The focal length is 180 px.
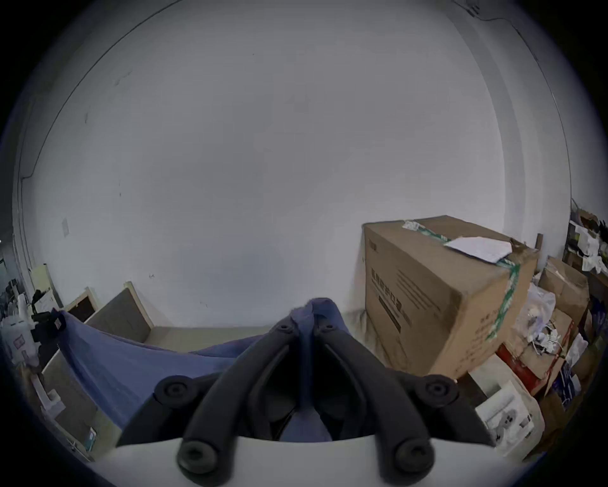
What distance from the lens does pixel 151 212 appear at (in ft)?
2.401

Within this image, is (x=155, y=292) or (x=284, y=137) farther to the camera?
(x=155, y=292)

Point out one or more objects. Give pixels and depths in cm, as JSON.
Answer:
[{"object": "cardboard box", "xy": [437, 296], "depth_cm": 33.7}]

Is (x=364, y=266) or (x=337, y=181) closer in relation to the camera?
(x=337, y=181)

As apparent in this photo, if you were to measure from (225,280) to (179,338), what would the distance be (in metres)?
0.547

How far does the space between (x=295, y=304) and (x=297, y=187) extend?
0.593m

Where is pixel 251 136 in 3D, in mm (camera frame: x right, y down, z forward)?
(-222, -458, 662)

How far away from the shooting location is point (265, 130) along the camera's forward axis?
2.151 feet

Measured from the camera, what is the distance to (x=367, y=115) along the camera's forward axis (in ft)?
2.078

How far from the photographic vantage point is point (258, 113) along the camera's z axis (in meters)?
0.628

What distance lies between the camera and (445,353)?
1.010 ft

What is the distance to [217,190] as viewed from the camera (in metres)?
0.729

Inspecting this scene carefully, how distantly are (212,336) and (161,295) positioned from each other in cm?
43.6

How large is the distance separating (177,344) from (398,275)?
1210 millimetres

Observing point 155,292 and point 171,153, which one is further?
point 155,292

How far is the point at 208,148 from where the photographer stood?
665 millimetres

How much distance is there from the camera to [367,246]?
0.814 meters

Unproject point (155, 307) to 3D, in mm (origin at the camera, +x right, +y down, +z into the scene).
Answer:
(-1037, 443, 918)
